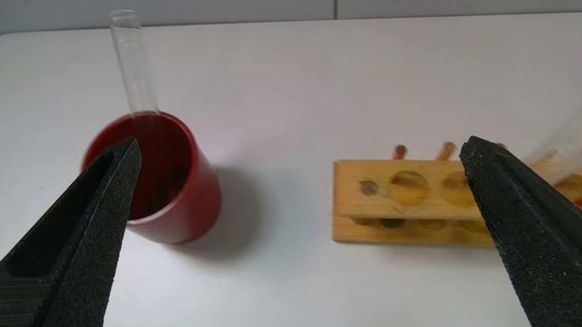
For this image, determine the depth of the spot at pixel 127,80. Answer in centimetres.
I'd say 25.4 cm.

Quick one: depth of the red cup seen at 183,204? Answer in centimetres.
It's roughly 26.7 cm from the lens.

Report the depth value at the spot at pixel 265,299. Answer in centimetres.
Its depth is about 32.0 cm.

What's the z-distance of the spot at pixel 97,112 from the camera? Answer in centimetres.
Maybe 40.3 cm.

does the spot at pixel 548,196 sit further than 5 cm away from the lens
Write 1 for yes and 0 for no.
1

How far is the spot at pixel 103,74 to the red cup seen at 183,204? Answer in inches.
~9.1 in

